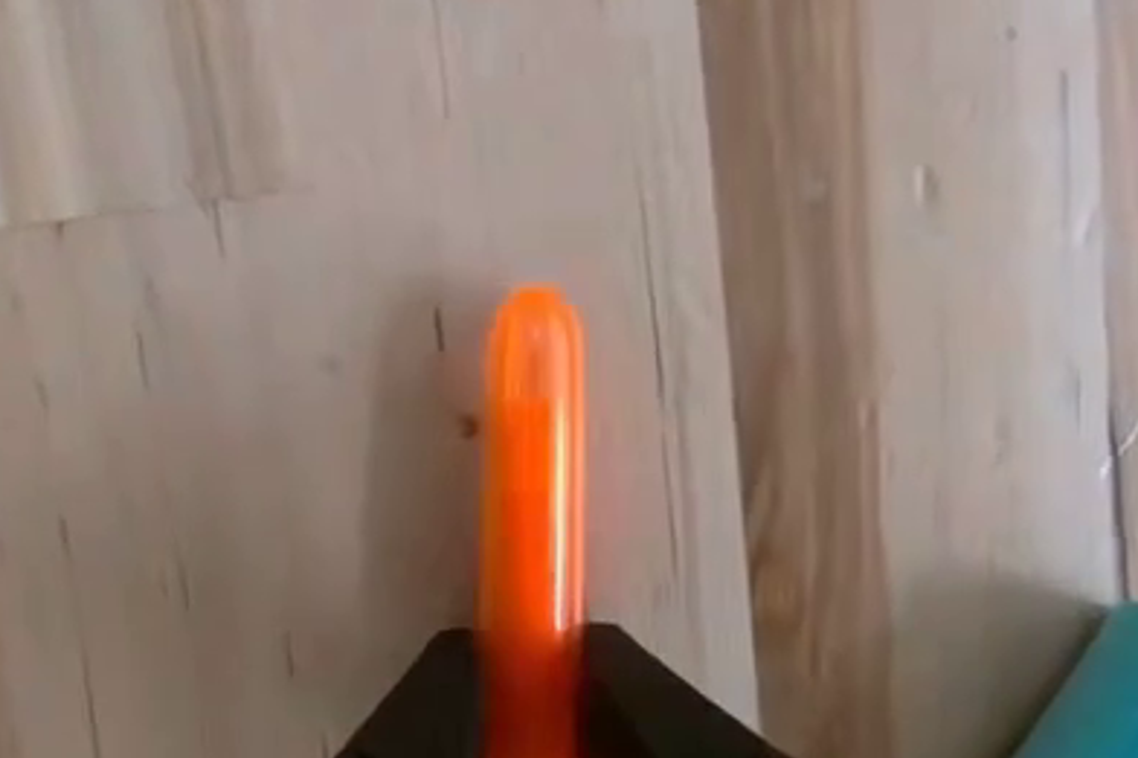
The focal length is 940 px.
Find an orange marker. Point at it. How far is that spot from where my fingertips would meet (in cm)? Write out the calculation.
Where the fingertips would meet: pixel (536, 665), depth ≈ 10.9 cm
Orange marker: pixel (532, 361), depth ≈ 9.6 cm
Forward = object depth - fingertip depth = 9.6 - 10.9 = -1.3 cm
Right of the fingertips ≈ -0.2 cm
Down from the fingertips ≈ -3.3 cm
Straight-line distance = sqrt(forward^2 + right^2 + down^2) = sqrt((-1.3)^2 + (-0.2)^2 + (-3.3)^2) = 3.6 cm
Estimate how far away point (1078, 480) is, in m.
0.110
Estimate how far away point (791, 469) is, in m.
0.107
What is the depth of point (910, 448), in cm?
10.8
